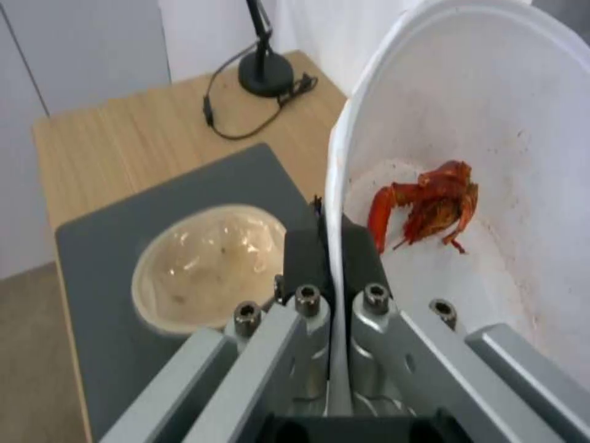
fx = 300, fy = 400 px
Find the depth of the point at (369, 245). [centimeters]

About 11 cm.

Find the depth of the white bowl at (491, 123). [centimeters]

About 19 cm.

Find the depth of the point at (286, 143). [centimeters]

About 68 cm.

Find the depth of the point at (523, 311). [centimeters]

About 20 cm.

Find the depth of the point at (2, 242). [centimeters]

About 110 cm.

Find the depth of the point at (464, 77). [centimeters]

About 17 cm.

